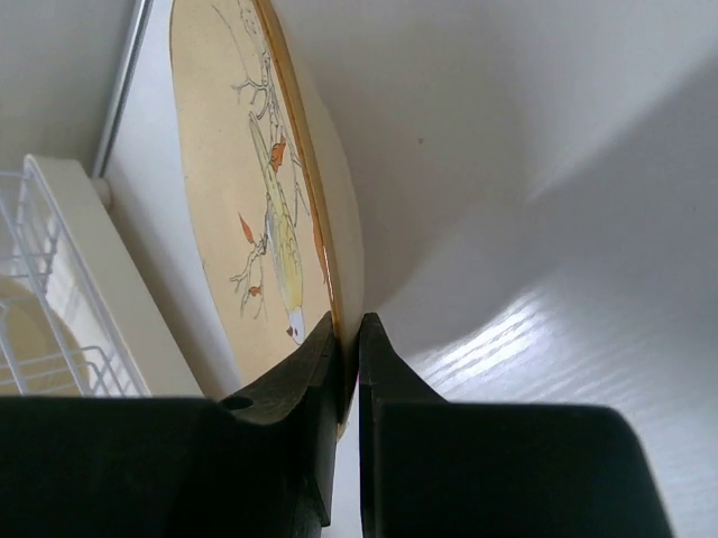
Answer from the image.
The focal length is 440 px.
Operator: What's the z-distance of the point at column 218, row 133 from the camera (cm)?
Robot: 21.5
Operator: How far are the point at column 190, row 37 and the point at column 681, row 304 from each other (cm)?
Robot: 21.9
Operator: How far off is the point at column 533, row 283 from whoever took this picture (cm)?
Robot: 16.0
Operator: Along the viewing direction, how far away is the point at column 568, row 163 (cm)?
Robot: 14.5
